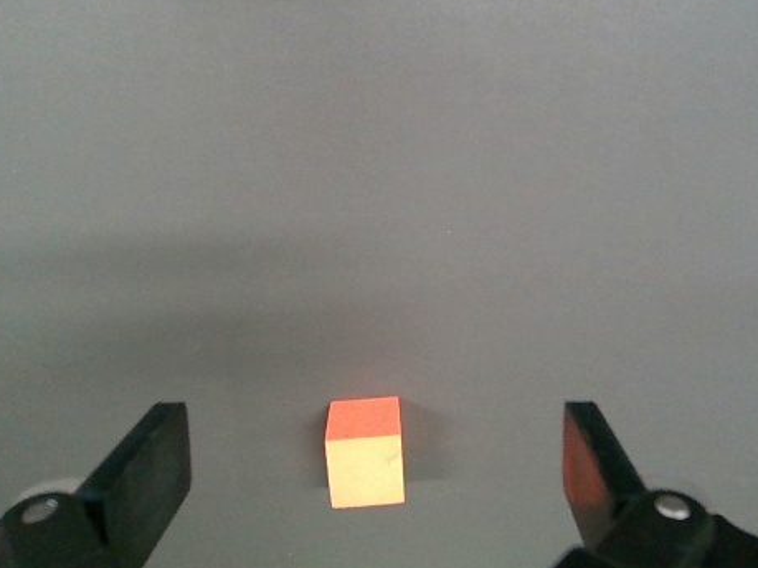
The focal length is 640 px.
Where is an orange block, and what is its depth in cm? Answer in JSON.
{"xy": [362, 436], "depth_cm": 51.6}
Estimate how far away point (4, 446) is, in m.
0.560
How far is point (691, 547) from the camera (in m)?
0.096
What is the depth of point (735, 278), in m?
0.556
